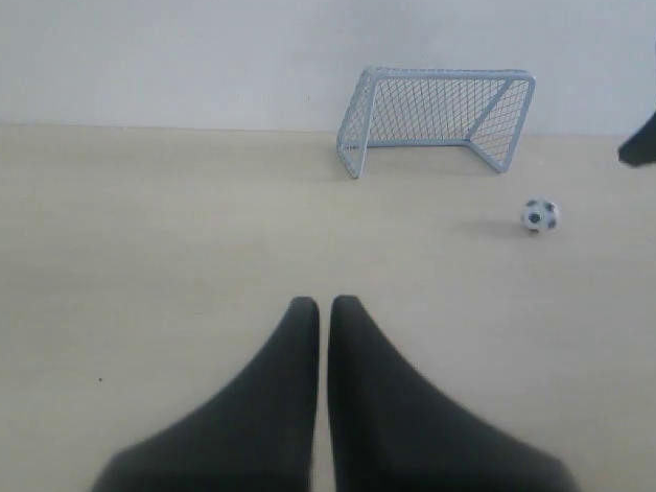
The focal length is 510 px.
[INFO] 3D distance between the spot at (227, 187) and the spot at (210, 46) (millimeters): 197
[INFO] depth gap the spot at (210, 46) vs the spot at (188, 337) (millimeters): 250
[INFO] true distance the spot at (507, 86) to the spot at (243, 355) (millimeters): 490
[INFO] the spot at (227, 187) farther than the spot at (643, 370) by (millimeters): 179
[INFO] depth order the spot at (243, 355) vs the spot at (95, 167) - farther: spot at (95, 167)
